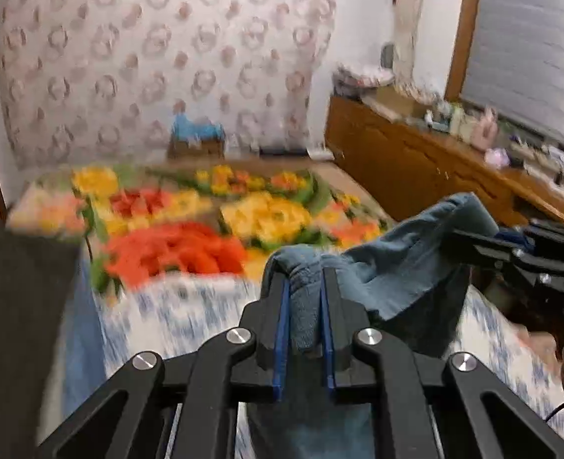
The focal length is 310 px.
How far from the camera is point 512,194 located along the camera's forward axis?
102.9 centimetres

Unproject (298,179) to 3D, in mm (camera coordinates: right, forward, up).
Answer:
(67, 1279, 207)

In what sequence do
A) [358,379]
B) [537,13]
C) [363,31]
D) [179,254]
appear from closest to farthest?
[358,379], [179,254], [537,13], [363,31]

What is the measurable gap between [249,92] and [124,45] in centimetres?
84.6

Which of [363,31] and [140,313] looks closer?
[140,313]

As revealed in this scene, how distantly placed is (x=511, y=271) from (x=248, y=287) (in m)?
0.317

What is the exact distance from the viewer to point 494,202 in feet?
3.668

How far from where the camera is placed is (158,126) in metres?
1.693

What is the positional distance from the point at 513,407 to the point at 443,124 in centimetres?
188.5

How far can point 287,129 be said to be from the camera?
2.028 meters

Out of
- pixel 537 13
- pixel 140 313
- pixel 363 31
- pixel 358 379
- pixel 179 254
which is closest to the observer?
pixel 358 379

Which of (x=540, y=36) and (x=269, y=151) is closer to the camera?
(x=540, y=36)

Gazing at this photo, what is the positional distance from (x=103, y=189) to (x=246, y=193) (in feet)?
1.759

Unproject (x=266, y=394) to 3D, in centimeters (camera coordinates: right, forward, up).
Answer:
(-0.4, 6.7, -4.0)

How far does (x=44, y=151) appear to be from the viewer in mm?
1439

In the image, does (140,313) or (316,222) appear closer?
(140,313)

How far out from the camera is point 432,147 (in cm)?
138.3

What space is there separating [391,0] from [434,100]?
3.079 ft

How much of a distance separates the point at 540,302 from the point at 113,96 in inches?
75.86

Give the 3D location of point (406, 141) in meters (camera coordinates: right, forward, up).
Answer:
(0.675, 1.536, 0.474)

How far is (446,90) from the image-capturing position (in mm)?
1589

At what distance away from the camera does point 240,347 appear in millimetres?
74

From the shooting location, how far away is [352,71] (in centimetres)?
176.2
